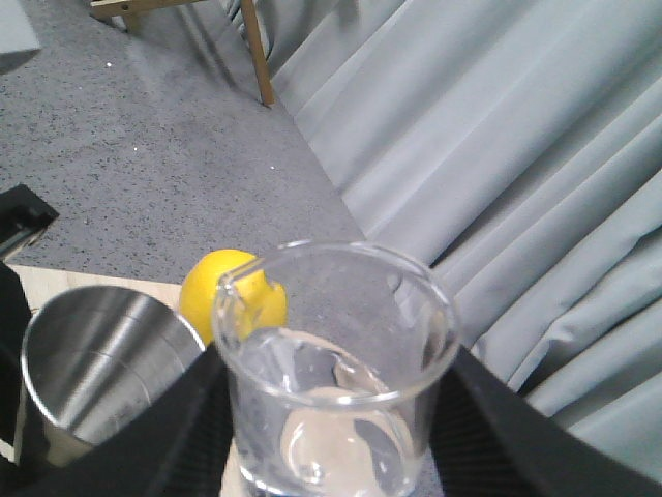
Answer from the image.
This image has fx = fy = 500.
From this vantage point, how far off is the spot at (x=199, y=23)? Answer: 35.3 inches.
From this vantage point, how far off is the spot at (x=173, y=86)? Answer: 25.5 inches.
From this vantage point, how far off is the spot at (x=360, y=408)? Answer: 3.5 inches.
From this vantage point, how far off is the spot at (x=457, y=40)? Answer: 27.4 inches.
